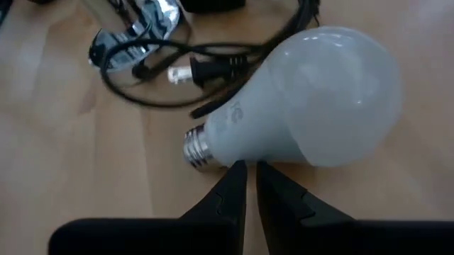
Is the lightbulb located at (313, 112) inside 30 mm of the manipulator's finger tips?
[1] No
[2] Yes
[1]
